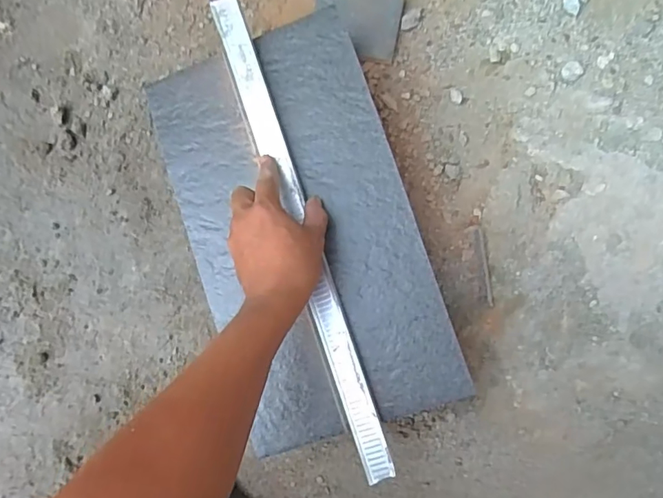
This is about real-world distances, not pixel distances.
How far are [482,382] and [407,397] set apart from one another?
0.392 ft

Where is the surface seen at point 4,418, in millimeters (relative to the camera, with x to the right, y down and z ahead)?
(-423, 219, 647)

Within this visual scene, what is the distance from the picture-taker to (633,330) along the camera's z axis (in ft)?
1.712

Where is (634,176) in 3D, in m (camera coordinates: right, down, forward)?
(0.297, -0.070, 0.521)

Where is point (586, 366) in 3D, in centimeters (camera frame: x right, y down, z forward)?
(26.0, 12.1, 53.2)

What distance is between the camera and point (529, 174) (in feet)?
1.811

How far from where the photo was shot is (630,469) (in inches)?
20.18

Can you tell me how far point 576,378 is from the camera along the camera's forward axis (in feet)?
1.744

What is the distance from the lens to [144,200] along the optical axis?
648 mm

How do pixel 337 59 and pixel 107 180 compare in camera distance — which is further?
pixel 107 180

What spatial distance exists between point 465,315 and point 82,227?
1.591ft

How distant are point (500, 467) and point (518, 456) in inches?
0.87

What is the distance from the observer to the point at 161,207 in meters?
0.643

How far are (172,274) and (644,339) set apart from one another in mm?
519

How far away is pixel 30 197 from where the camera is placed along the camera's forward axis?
2.206 feet

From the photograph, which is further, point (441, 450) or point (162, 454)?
point (441, 450)

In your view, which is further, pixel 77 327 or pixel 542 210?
pixel 77 327

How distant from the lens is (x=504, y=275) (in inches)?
21.97

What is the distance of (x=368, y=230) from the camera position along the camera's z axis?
19.59 inches

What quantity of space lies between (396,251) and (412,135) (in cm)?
15.6

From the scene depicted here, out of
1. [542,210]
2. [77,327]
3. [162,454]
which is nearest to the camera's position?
[162,454]

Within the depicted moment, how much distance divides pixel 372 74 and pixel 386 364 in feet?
1.065

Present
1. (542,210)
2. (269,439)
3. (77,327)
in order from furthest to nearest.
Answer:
(77,327) → (542,210) → (269,439)
